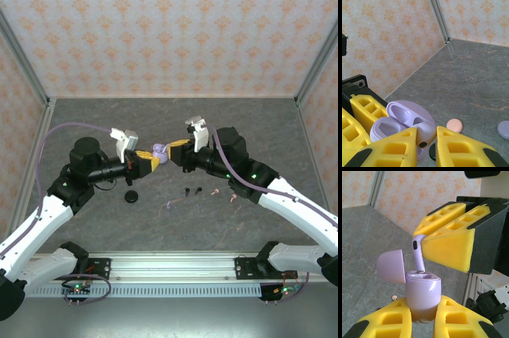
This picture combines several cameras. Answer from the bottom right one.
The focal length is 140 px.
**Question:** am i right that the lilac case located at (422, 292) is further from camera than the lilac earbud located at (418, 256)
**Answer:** no

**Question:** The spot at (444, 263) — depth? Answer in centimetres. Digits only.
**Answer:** 10.5

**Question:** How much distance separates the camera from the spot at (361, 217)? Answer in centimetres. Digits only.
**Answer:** 67.2

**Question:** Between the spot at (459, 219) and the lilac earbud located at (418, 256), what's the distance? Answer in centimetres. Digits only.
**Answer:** 4.4

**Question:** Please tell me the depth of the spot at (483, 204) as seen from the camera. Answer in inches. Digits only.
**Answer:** 4.7

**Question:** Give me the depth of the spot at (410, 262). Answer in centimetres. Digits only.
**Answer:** 59.8

